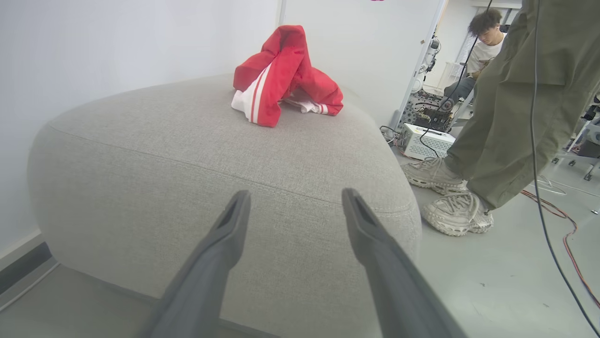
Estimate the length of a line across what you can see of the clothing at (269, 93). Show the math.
Actual span ≈ 12.5 cm
Edge pixels: (241, 111), (312, 67)
Span in the image = √((312 − 241)² + (111 − 67)²) = 84 px
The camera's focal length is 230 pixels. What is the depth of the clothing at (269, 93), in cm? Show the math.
Distance from the camera = focal length × actual span ÷ span in the image = 230 × 12.5 ÷ 84 = 34.2 cm
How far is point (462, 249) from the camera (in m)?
0.717
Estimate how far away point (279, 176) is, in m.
0.264
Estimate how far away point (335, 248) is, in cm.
26.0
